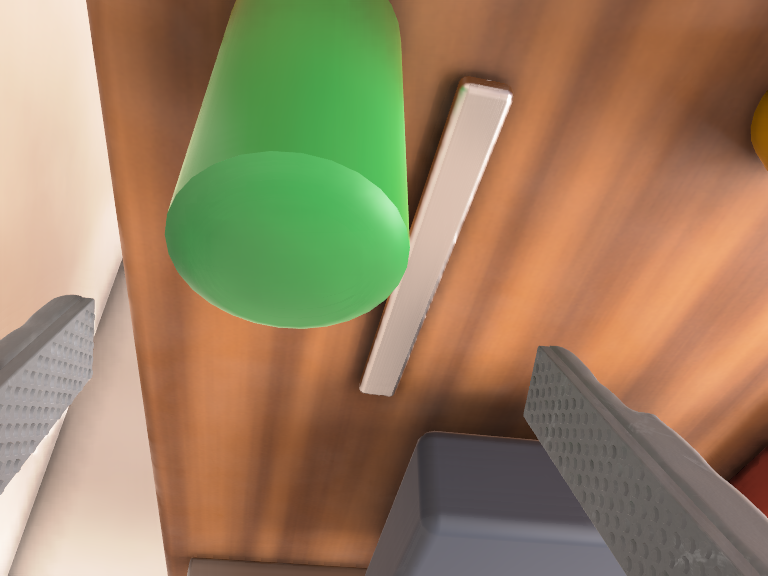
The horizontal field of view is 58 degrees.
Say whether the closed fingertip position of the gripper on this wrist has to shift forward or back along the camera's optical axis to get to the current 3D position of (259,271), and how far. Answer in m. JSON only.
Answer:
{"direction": "back", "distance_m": 0.058}

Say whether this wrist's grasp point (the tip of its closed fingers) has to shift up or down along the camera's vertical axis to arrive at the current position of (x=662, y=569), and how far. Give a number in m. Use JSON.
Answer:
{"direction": "down", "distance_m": 0.032}

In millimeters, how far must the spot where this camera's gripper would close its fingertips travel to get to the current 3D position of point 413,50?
98

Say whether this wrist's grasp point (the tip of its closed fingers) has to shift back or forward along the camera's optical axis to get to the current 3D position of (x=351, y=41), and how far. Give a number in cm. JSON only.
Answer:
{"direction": "back", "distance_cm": 3.9}

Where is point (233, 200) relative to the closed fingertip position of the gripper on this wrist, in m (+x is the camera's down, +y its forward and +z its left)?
(-0.038, -0.072, 0.010)

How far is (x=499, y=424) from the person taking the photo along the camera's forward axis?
0.368 meters

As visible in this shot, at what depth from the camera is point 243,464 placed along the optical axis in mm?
398

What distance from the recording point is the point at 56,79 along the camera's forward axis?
62.4 centimetres

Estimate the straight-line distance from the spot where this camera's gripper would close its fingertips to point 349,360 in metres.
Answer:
0.122

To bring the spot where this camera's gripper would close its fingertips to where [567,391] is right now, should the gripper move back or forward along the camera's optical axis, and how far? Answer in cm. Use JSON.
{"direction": "back", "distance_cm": 2.2}

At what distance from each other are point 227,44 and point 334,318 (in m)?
0.075

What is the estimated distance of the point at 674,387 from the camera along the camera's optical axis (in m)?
0.344

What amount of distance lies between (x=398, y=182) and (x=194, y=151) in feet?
0.141

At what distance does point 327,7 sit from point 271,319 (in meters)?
0.079

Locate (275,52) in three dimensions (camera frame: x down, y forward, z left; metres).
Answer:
(-0.053, 0.157, 0.024)

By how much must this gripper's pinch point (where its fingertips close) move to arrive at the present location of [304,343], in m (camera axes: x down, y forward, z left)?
(0.004, 0.111, 0.018)

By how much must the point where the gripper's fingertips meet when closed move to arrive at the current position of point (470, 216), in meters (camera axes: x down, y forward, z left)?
(-0.048, 0.056, -0.051)

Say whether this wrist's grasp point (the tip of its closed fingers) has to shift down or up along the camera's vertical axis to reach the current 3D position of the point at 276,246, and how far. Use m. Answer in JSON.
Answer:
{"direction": "up", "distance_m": 0.030}

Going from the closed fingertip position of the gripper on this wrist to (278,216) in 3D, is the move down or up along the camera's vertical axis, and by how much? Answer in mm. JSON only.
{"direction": "up", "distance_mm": 35}

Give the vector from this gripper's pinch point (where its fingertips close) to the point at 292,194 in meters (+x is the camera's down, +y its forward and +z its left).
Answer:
(-0.039, -0.073, -0.001)
